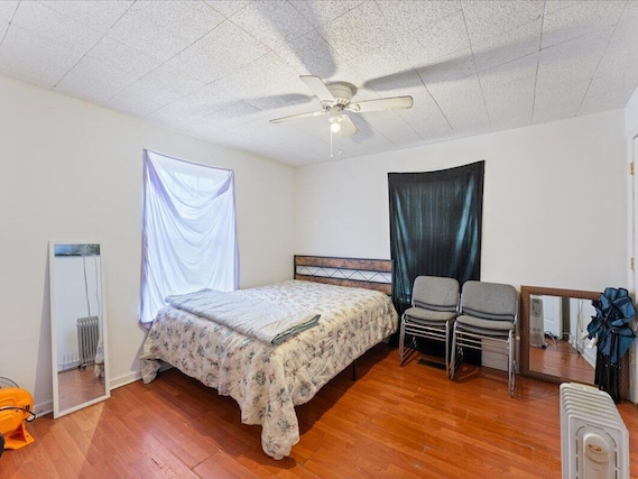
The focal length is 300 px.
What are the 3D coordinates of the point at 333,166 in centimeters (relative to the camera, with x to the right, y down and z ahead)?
(20, -107, 443)

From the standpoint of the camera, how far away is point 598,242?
283 cm

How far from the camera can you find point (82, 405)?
7.76 feet

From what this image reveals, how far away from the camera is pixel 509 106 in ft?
8.69

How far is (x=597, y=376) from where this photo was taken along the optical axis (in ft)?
8.96

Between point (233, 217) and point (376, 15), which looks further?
point (233, 217)

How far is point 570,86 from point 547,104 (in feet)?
1.02

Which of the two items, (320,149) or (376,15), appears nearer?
(376,15)

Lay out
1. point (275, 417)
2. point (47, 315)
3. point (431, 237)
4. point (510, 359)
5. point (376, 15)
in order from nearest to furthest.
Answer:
point (376, 15), point (275, 417), point (47, 315), point (510, 359), point (431, 237)

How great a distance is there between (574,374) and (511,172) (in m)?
2.00

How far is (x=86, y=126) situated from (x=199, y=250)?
1536 millimetres

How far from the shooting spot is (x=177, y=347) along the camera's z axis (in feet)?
8.74

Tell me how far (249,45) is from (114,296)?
2.42 metres

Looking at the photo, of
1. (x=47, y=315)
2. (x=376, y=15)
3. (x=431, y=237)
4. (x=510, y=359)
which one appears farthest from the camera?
(x=431, y=237)

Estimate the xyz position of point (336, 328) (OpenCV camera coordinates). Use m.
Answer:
(0.15, 0.77, 2.62)

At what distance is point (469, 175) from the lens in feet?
11.2

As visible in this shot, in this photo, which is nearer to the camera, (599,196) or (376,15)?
(376,15)

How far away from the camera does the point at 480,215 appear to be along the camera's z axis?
3.35 meters

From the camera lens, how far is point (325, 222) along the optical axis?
4508 mm

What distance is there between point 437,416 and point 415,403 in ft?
0.73

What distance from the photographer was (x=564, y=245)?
117 inches

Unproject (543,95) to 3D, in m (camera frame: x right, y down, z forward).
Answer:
(1.76, -1.13, 2.46)

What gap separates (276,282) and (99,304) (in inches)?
90.4
